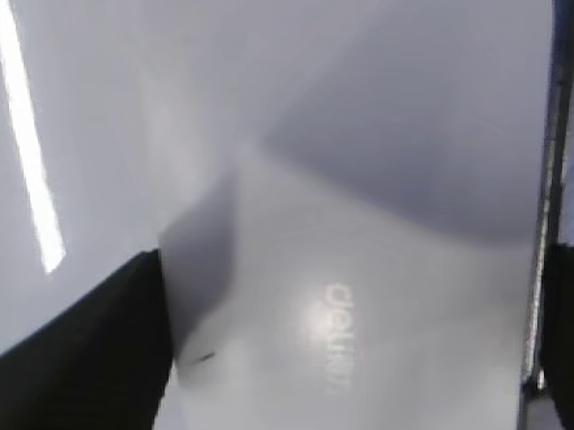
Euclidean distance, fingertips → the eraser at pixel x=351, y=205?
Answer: Approx. 2.5 cm.
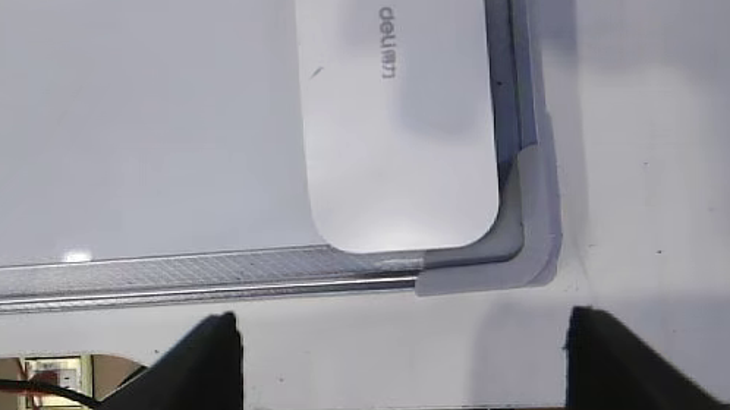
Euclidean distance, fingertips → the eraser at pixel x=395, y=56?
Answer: Approx. 13.2 cm.
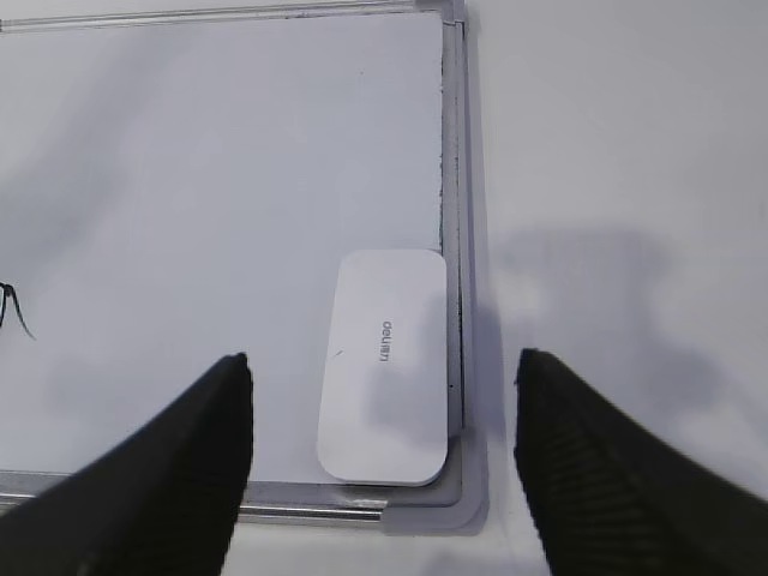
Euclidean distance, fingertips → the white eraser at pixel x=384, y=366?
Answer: Approx. 18.0 cm.
